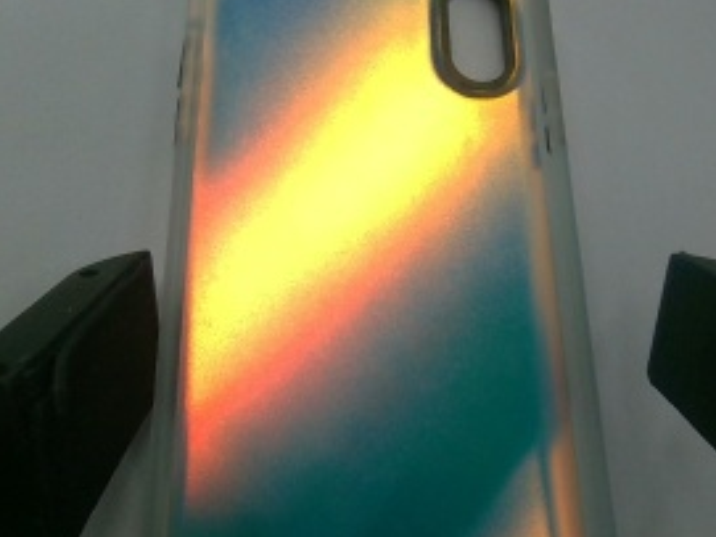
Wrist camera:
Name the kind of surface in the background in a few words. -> A plain grey surface
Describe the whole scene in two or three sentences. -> A phone case with a shiny, iridescent back in yellow, orange, blue and teal lies on a plain grey surface. It has a translucent border and a rounded camera cutout near the top. Two dark gripper fingers are visible at the left and right edges of the view.
how far away is the phone case at pixel [368, 313] from the camera in this shot
I need it in cm. A rough figure will do. Tell me briefly. -> Somewhere near 11 centimeters.
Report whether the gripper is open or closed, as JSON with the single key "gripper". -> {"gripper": "open"}
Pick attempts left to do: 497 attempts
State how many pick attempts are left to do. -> 497 attempts
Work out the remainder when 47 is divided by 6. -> 5
please estimate depth for pixel [384, 202]
I need it in cm. A rough figure will do. Tell me briefly. -> I'd estimate 11 centimeters.
